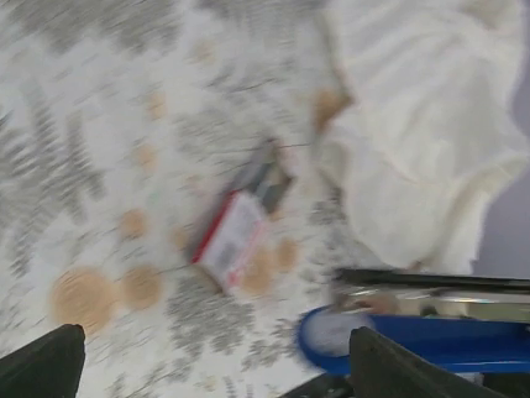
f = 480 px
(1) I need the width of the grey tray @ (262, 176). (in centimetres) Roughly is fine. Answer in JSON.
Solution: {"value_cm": 4}
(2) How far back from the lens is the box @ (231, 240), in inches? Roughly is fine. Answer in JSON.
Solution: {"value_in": 13}
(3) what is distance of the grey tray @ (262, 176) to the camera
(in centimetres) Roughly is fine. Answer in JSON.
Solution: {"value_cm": 38}
